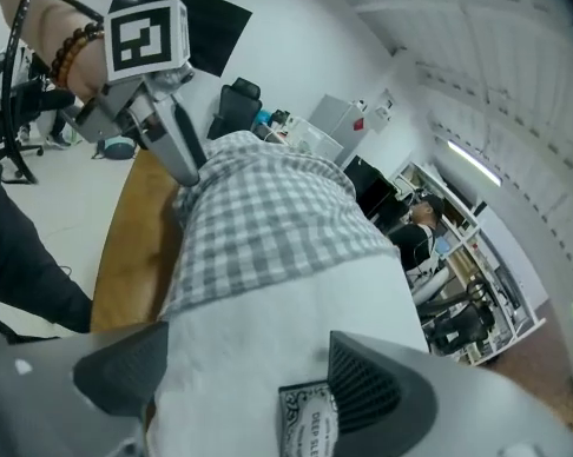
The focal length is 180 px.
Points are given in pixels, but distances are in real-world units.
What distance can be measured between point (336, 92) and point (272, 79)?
82.9cm

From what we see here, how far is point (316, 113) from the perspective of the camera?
210.2 cm

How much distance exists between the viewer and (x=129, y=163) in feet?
4.431

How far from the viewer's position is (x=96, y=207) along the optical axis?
0.897m

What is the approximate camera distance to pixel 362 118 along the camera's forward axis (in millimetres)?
1910

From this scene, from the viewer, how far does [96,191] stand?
3.118 feet

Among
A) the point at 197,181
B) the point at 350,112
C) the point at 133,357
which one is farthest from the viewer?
the point at 350,112

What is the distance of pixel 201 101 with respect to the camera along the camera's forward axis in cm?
163.8

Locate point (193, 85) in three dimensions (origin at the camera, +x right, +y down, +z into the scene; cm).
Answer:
(-90.1, -155.4, 149.0)

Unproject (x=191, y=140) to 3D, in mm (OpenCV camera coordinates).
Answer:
(-129, -128, 221)

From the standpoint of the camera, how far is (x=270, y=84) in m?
1.763

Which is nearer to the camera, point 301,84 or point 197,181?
point 197,181

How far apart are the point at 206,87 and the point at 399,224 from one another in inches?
105.11

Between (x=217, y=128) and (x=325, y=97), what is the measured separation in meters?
1.380

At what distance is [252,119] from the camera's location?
1.839m

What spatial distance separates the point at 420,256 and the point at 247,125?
1.995 m

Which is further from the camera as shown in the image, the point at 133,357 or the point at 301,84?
the point at 301,84

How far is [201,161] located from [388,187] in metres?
1.823

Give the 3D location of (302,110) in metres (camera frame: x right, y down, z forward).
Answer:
(0.239, -1.468, 2.081)

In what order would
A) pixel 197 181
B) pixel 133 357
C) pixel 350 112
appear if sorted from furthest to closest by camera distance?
pixel 350 112 > pixel 197 181 > pixel 133 357

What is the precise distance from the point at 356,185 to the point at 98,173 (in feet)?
7.563

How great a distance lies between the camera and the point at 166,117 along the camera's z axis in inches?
5.89
